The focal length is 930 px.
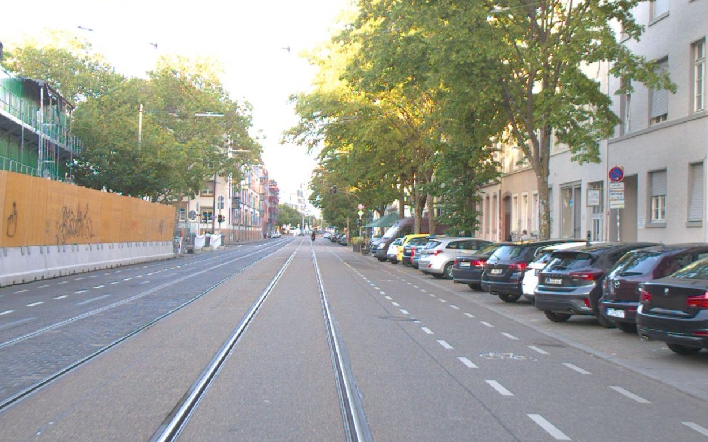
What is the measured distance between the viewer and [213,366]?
10.8m

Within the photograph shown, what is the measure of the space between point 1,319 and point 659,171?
2034cm

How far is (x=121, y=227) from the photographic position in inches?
1619

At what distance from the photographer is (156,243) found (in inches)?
2007

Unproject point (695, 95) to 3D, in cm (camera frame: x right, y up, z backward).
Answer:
(980, 342, -2697)

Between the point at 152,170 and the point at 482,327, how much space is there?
4848 cm

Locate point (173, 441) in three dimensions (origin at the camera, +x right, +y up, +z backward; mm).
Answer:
(-1340, -1563, -6859)

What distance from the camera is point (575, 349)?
14354mm

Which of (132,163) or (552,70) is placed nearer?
(552,70)

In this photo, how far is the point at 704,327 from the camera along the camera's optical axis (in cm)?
1183

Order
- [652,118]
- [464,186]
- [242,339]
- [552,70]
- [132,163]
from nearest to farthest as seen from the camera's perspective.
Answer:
[242,339]
[552,70]
[652,118]
[464,186]
[132,163]

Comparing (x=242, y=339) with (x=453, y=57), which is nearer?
(x=242, y=339)

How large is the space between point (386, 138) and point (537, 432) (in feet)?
131

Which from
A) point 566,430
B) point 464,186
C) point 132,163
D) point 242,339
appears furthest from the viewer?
point 132,163

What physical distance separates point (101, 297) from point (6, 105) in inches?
812

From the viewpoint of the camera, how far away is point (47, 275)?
94.9 feet

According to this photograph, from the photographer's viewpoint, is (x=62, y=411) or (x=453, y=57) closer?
(x=62, y=411)

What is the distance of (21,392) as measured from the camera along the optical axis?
352 inches

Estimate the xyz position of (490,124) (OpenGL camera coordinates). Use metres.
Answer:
(4.17, 2.81, -28.53)

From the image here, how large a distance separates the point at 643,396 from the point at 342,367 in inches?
135

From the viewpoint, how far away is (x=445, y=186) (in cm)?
3712

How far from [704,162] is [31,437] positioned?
2279cm

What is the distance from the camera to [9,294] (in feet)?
77.6
